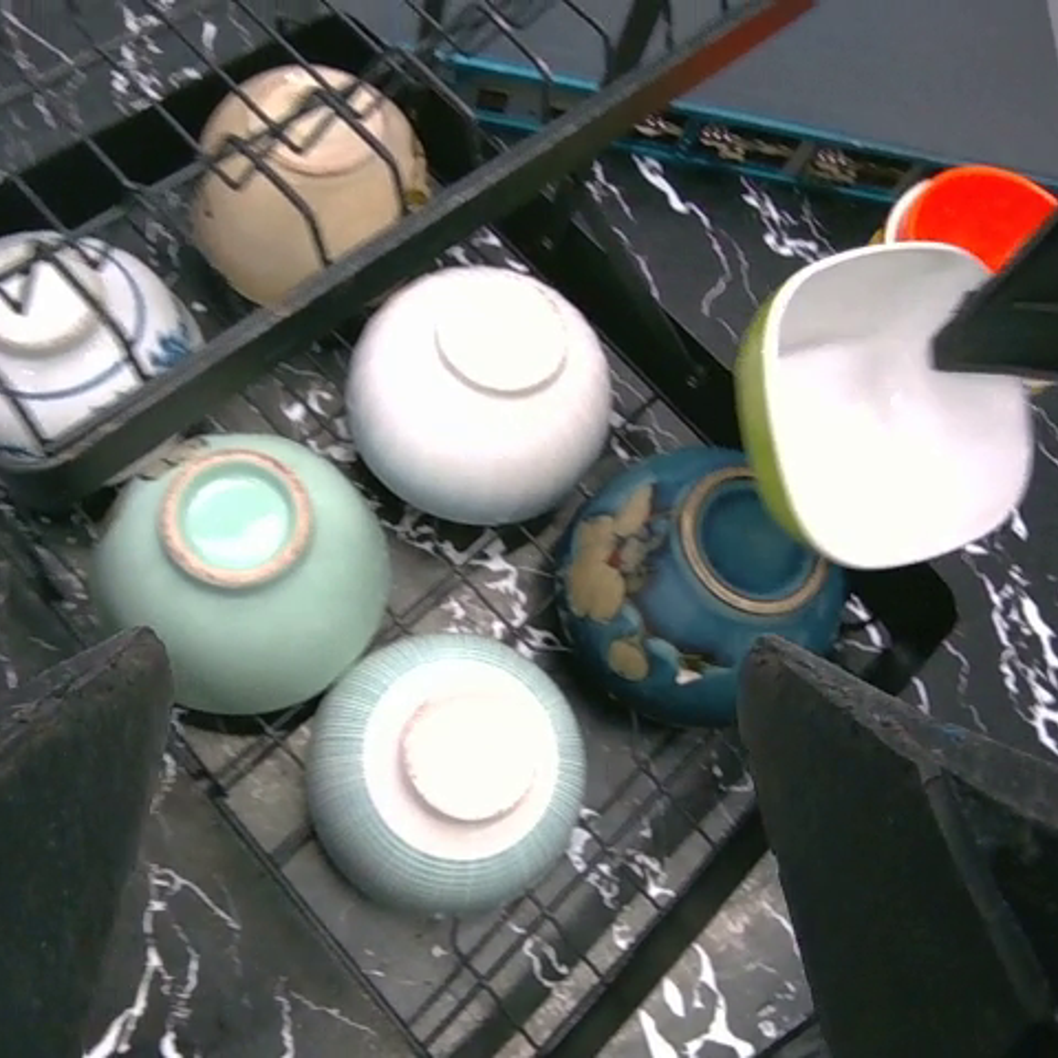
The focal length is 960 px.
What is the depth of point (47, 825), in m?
0.107
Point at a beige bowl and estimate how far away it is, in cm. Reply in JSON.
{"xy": [254, 236], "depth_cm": 41.3}
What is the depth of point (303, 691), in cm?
37.5
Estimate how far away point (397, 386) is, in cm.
39.0
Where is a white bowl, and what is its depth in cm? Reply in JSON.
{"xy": [481, 397], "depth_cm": 37.6}
